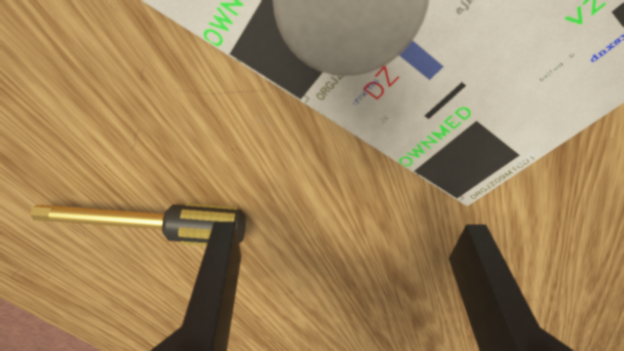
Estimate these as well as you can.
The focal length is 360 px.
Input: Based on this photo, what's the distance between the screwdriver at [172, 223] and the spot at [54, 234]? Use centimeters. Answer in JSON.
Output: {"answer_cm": 9.5}
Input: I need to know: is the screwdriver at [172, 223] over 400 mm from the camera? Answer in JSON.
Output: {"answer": false}
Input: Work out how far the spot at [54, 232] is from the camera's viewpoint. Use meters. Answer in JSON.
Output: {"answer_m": 0.225}
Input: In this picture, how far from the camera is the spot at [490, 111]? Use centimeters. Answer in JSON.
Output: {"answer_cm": 15.2}
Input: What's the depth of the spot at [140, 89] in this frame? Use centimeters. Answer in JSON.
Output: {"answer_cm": 15.7}
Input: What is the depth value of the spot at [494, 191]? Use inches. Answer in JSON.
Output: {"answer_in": 7.9}
